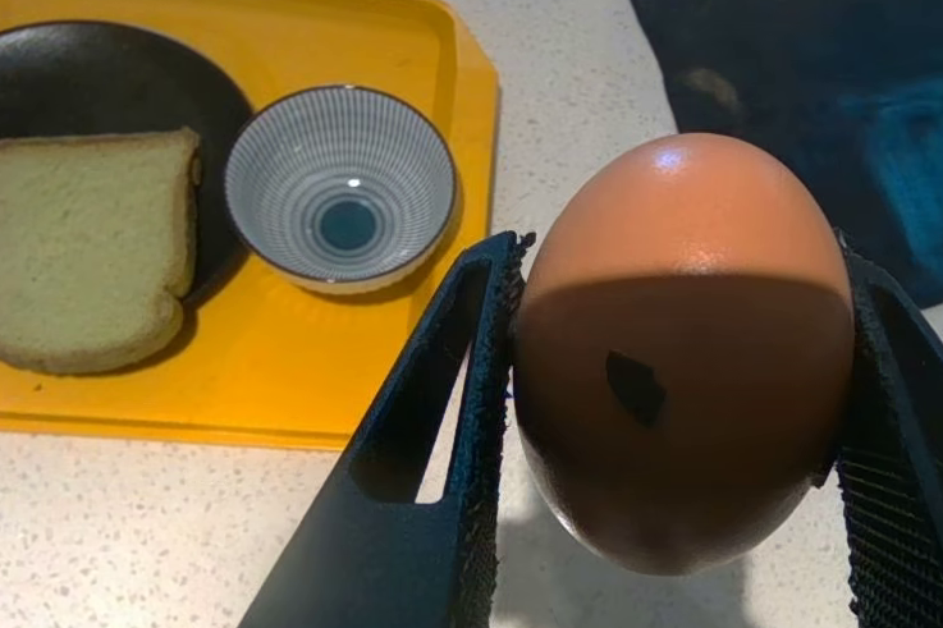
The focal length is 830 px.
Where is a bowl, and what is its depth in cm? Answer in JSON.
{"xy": [340, 182], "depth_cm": 47.2}
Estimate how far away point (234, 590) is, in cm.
39.8
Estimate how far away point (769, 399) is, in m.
0.098
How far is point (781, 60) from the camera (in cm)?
58.3
